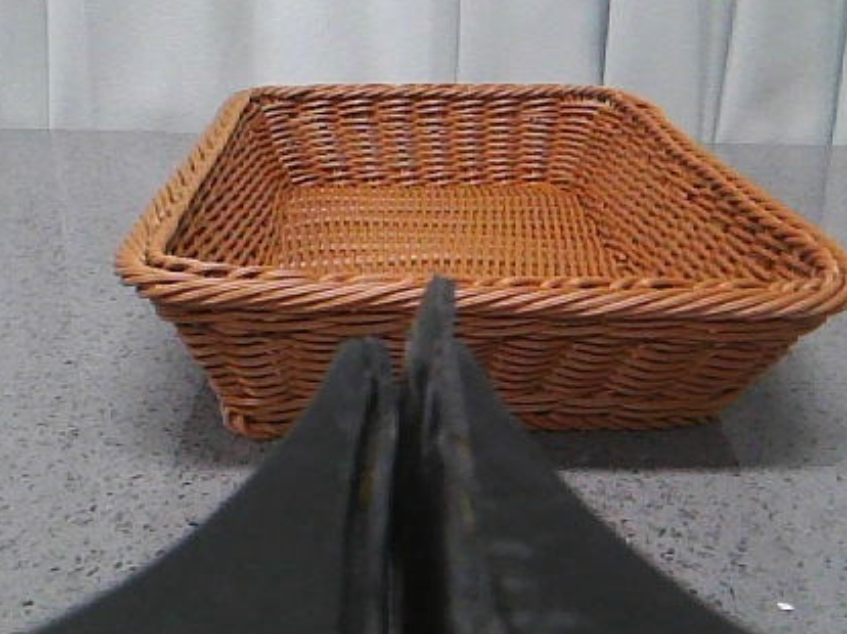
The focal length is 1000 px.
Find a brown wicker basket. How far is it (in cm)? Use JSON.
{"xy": [631, 297], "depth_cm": 29.9}
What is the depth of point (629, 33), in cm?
77.5
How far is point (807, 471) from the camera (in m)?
0.332
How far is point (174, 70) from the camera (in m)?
0.784
